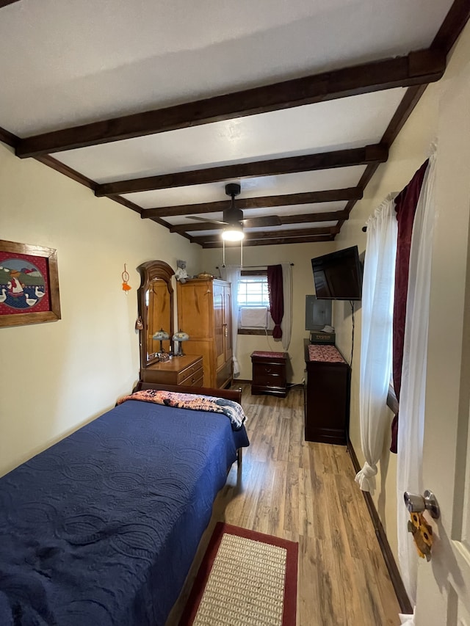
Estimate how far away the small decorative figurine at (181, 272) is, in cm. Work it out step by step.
Edges: (181, 260), (181, 282)
Actual size ≈ 31.4 cm
Size in pixels = 282 - 260 = 22 px
Focal length ≈ 250 px
Depth = focal length · actual size / size in pixels = 250 · 31.4 / 22 = 356.8 cm
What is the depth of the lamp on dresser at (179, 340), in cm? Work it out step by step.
Edges: (183, 331), (175, 354)
Actual size ≈ 32.2 cm
Size in pixels = √((183 - 175)² + (354 - 331)²) = 24 px
Depth = focal length · actual size / size in pixels = 250 · 32.2 / 24 = 335.4 cm
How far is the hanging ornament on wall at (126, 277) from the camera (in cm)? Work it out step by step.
Edges: (123, 264), (128, 292)
Actual size ≈ 29.7 cm
Size in pixels = √((128 - 123)² + (292 - 264)²) = 28 px
Depth = focal length · actual size / size in pixels = 250 · 29.7 / 28 = 265.2 cm
